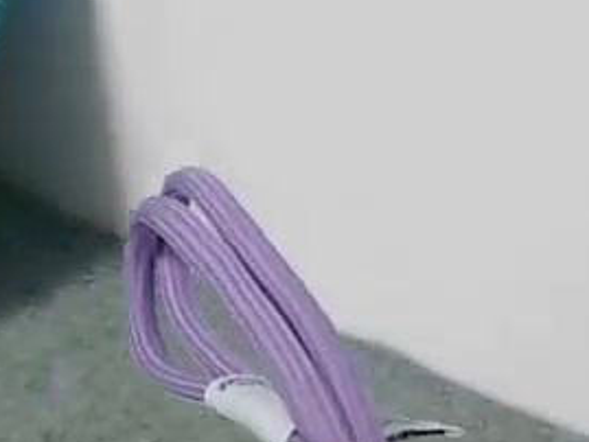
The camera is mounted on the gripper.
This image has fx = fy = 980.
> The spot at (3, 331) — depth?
It's roughly 50.7 centimetres from the lens.
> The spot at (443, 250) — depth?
It's roughly 43.4 centimetres from the lens.
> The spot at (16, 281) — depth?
It's roughly 54.3 centimetres from the lens.
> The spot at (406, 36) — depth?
It's roughly 40.0 centimetres from the lens.
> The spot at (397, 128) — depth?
It's roughly 42.3 centimetres from the lens.
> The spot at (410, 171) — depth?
It's roughly 42.8 centimetres from the lens.
